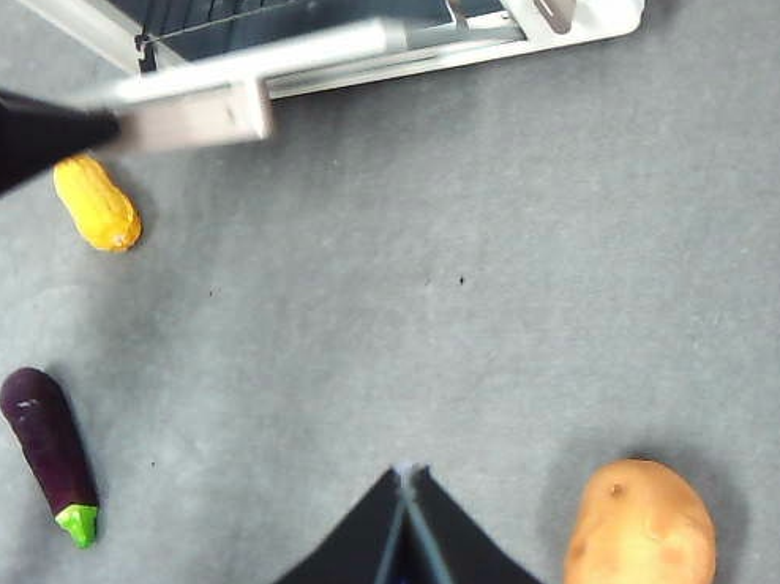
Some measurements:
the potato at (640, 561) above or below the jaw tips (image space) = below
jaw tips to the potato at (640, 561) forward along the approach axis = 6 inches
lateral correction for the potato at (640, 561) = right by 4 inches
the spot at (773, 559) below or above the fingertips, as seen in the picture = below
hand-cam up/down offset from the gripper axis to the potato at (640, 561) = down by 5 inches
